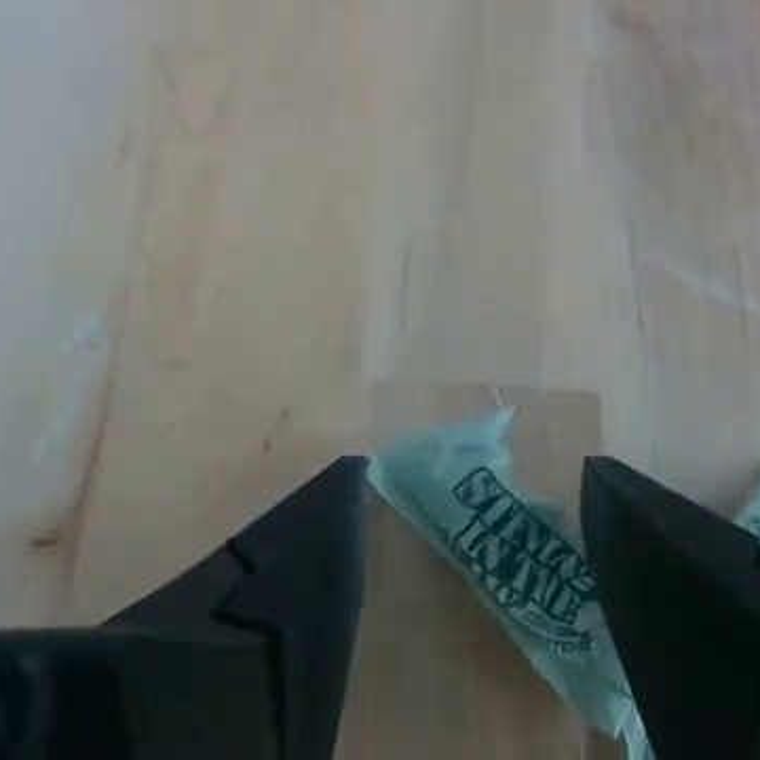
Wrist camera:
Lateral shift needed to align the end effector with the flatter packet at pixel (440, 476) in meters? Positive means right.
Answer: -0.008
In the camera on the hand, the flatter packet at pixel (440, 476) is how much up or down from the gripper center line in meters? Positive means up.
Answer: +0.003
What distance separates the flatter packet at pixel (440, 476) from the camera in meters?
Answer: 0.108
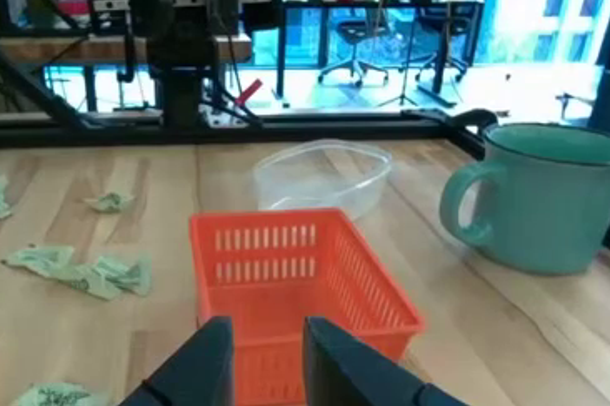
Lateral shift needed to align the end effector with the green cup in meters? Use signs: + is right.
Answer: +0.220
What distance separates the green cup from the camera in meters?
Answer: 0.385
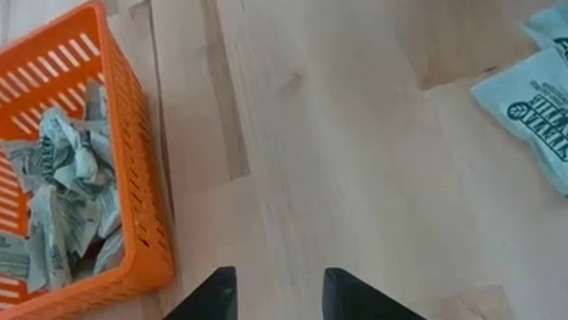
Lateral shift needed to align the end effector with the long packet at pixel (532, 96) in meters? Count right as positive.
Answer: +0.109
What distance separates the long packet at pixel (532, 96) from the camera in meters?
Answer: 0.188
